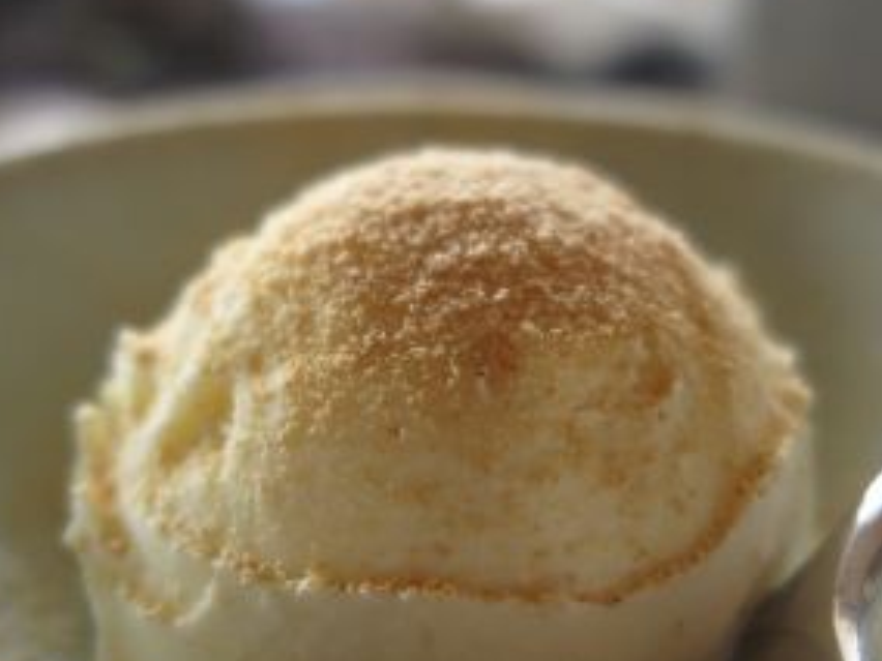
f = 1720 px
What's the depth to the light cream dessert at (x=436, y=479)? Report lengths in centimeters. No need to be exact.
12 cm
